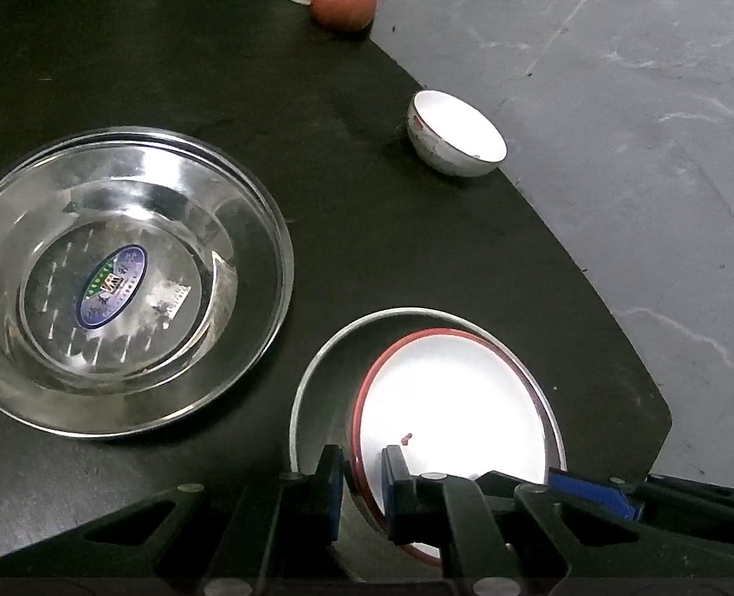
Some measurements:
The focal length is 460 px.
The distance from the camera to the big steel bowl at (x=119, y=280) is 20 centimeters.
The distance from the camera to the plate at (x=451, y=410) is 18 centimeters.
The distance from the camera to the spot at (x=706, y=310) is 30 centimeters.
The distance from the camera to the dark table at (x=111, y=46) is 30 centimeters.
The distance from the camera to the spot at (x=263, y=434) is 20 centimeters.
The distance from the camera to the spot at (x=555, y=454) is 18 centimeters.
